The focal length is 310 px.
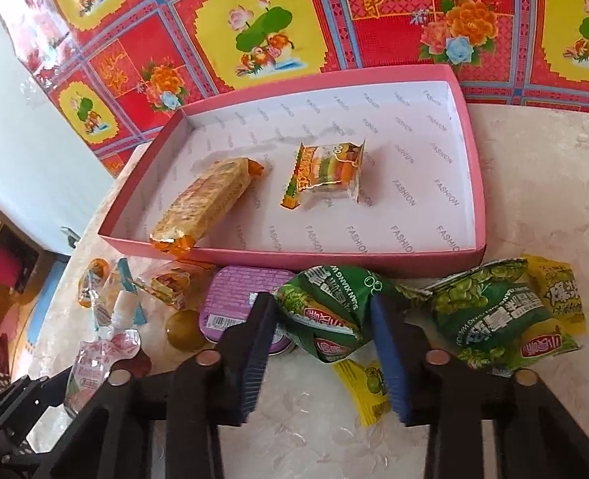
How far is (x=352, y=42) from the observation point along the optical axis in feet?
0.672

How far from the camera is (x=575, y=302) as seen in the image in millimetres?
94

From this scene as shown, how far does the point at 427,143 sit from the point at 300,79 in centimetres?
12.8

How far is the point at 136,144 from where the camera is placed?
37.7 centimetres

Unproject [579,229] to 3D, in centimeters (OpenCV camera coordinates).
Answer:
(16.9, -0.3, 12.2)

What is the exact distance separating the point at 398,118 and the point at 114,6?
29.8cm

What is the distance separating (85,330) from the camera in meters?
0.215

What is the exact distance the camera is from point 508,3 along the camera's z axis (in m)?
0.128

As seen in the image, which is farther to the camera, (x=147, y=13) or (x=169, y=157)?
(x=169, y=157)

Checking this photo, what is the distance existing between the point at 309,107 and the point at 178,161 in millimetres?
145

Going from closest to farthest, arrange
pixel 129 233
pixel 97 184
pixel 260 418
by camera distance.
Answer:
pixel 260 418 → pixel 129 233 → pixel 97 184

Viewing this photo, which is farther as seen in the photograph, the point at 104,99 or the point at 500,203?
the point at 104,99

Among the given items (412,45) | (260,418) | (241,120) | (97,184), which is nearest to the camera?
(260,418)

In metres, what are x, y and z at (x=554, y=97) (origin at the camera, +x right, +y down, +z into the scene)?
(0.228, -0.124, 0.173)

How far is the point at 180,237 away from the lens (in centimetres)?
17.3

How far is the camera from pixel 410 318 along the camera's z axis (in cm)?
13.9

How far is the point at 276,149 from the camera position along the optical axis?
246 mm

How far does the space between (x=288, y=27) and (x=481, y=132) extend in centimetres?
17.7

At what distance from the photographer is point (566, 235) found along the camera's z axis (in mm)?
125

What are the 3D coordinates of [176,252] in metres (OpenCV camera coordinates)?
(-0.071, 0.008, 0.172)

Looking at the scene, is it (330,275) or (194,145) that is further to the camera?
(194,145)

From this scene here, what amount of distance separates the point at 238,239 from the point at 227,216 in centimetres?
2.6

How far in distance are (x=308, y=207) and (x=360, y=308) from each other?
4.09 inches
